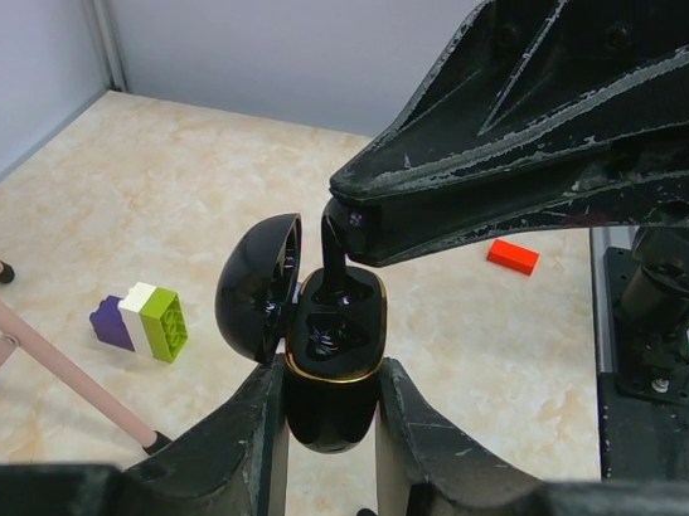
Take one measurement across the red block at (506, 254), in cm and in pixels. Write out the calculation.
Real size ≈ 5.1 cm
Endpoints: (490, 248), (536, 265)
Size in pixels = sqrt((536 - 490)^2 + (265 - 248)^2) = 49 px
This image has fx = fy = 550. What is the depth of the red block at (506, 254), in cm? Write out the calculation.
Depth = focal length * real size / size in pixels = 550 * 5.1 / 49 = 57.2 cm
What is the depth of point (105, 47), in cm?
83.0
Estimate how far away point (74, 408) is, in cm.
46.1
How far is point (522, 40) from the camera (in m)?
0.151
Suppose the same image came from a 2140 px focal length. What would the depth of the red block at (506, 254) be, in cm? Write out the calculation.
Depth = focal length * real size / size in pixels = 2140 * 5.1 / 49 = 222.7 cm
